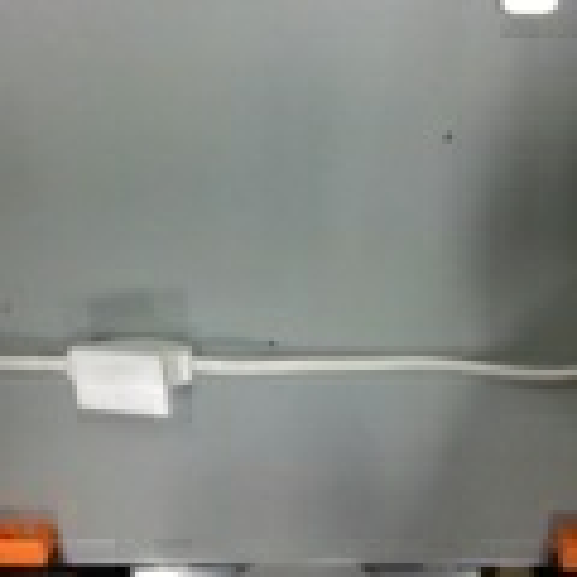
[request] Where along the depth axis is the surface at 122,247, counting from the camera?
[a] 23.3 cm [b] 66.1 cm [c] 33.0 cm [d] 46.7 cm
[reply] c
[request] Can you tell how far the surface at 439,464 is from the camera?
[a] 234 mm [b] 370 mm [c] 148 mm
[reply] b
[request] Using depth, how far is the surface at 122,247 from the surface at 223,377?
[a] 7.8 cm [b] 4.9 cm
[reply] a
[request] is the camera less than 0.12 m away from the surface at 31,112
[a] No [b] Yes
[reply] a
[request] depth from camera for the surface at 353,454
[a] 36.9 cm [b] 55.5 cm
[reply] a
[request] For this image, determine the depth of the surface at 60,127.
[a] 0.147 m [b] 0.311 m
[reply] b
